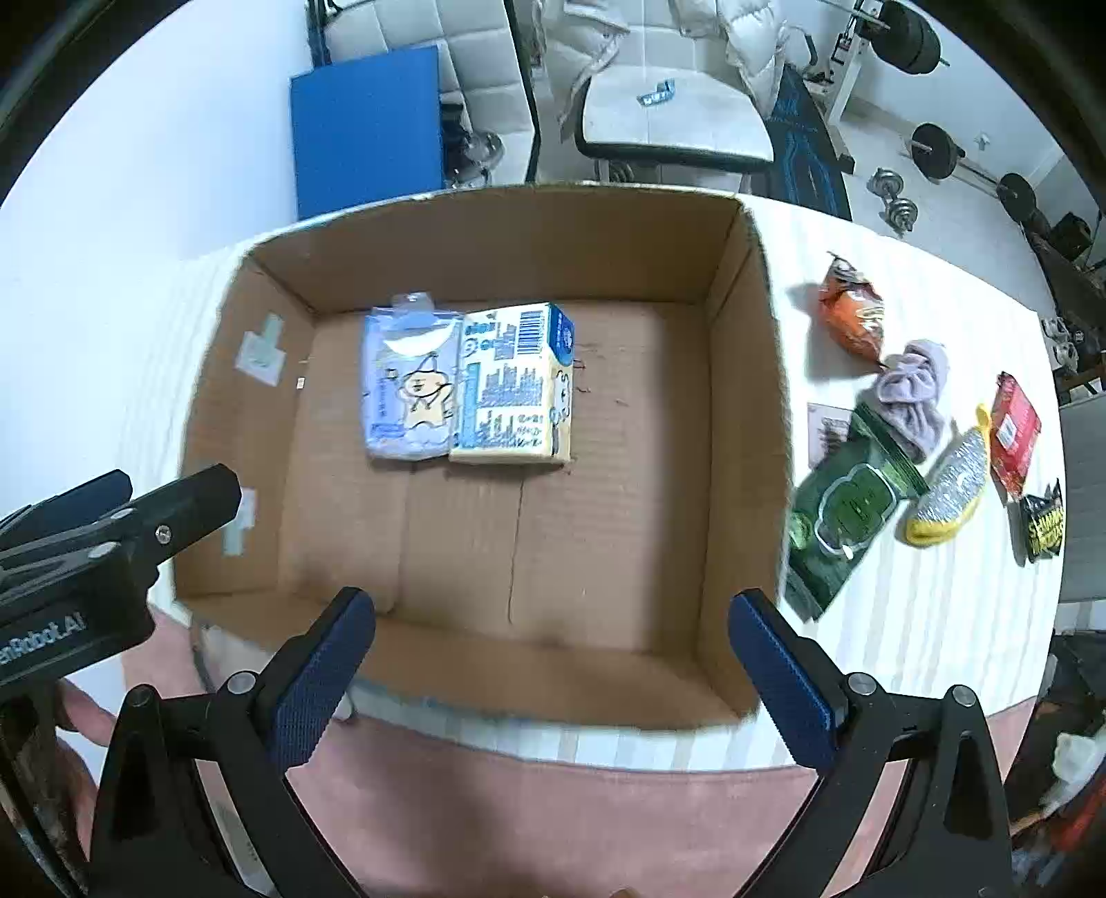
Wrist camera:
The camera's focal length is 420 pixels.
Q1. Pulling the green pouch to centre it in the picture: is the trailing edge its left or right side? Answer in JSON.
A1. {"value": "right"}

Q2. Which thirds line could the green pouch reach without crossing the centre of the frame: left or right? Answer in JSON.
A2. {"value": "right"}

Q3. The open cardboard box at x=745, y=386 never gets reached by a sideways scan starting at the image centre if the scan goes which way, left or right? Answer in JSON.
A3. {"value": "left"}

